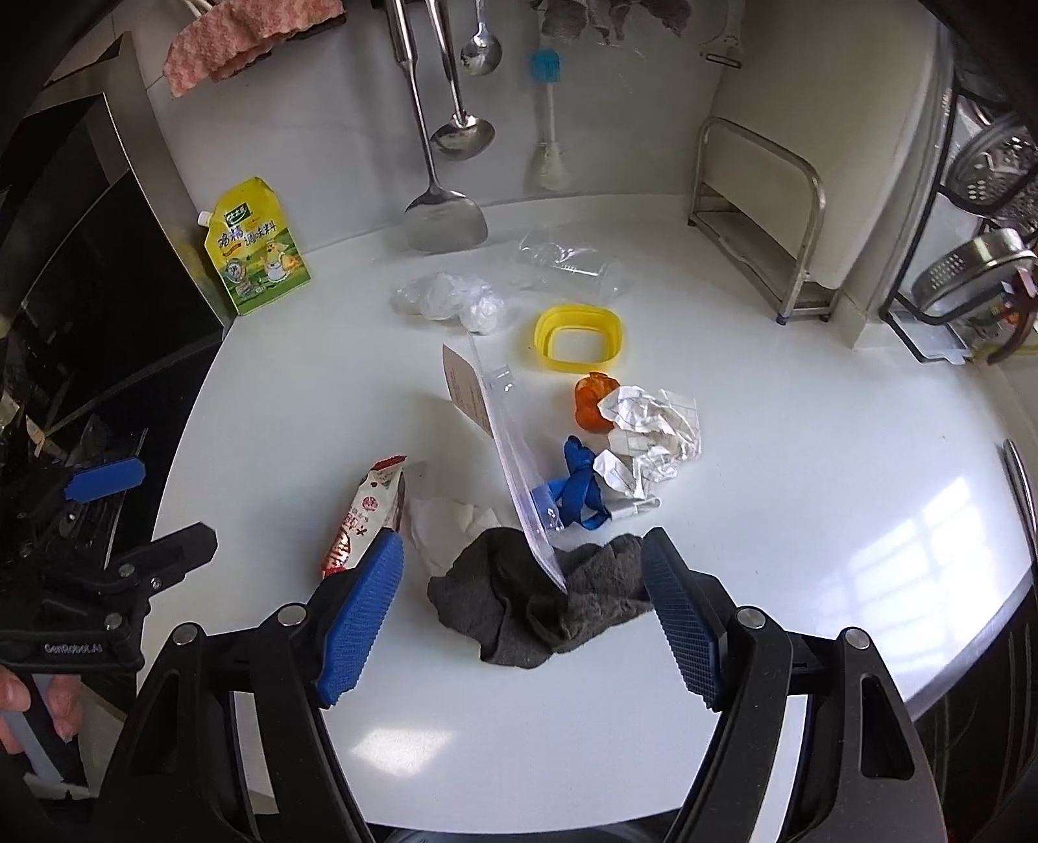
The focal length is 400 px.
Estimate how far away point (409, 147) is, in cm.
35.8
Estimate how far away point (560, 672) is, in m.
0.199
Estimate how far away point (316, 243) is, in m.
0.436
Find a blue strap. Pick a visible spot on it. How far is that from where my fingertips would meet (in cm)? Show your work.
Where the fingertips would meet: pixel (525, 551), depth ≈ 12.9 cm
Blue strap: pixel (578, 490), depth ≈ 23.6 cm
Ahead = object depth - fingertip depth = 23.6 - 12.9 = 10.7 cm
Right of the fingertips ≈ 3.3 cm
Down from the fingertips ≈ -0.7 cm
Total distance = √(ahead² + right² + down²) = √(10.7² + 3.3² + (-0.7)²) = 11.2 cm
